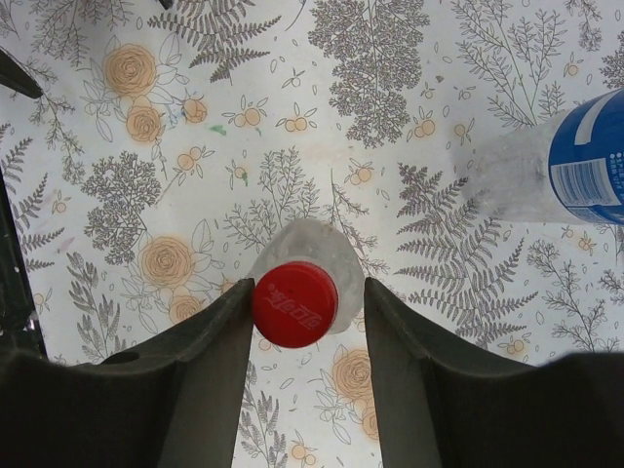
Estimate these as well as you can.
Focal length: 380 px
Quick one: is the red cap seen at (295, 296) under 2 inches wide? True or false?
True

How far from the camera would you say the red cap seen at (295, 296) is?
That's 126 millimeters.

